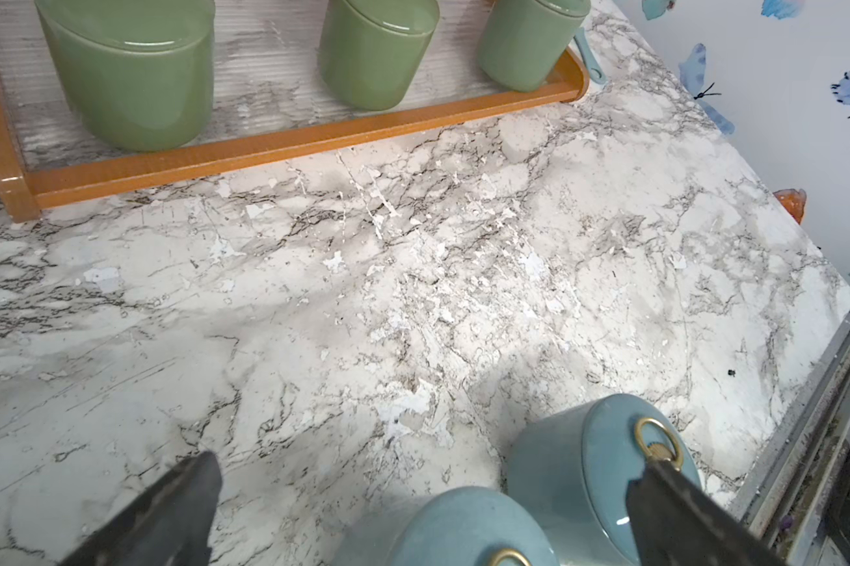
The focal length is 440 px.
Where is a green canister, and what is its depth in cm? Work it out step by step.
Pixel: (542, 7)
Opposite edges: (496, 2), (567, 44)
Size in the image = sqrt((567 - 496)^2 + (44 - 2)^2) = 82 px
Actual size ≈ 7.3 cm
Distance = focal length * actual size / size in the image = 440 * 7.3 / 82 = 39.2 cm
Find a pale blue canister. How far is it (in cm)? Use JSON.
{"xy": [442, 552], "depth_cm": 15.0}
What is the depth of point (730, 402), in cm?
37.3
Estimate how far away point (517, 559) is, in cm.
15.5
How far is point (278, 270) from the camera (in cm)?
27.0
